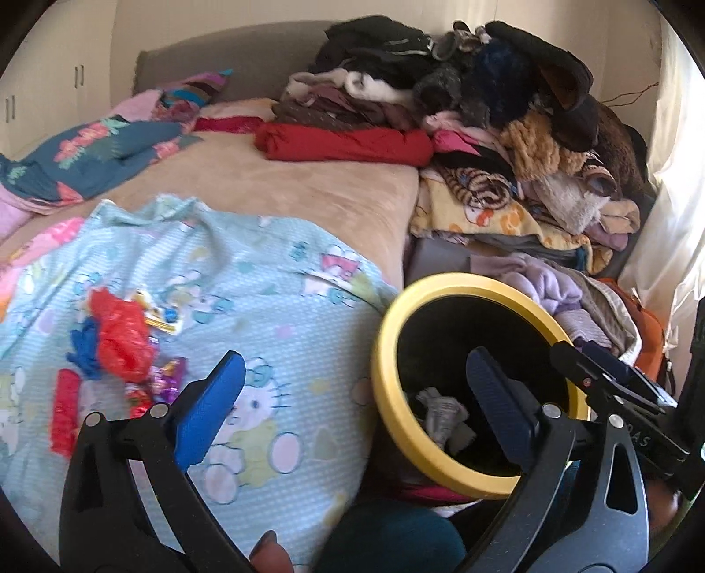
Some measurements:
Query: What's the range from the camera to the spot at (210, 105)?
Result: 111.9 cm
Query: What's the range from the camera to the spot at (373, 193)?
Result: 56.0 cm
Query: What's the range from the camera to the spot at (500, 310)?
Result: 33.2 cm
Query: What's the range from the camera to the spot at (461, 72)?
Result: 64.8 cm
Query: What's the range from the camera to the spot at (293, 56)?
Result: 101.8 cm
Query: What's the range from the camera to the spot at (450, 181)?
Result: 75.5 cm
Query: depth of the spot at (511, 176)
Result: 68.4 cm
